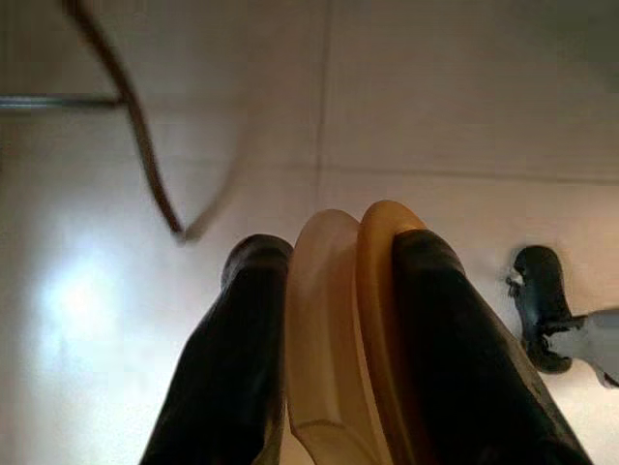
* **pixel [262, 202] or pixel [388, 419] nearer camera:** pixel [388, 419]
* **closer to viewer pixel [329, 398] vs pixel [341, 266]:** pixel [329, 398]
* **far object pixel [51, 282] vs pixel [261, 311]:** pixel [51, 282]
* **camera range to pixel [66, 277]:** 67 centimetres
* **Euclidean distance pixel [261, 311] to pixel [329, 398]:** 2 centimetres
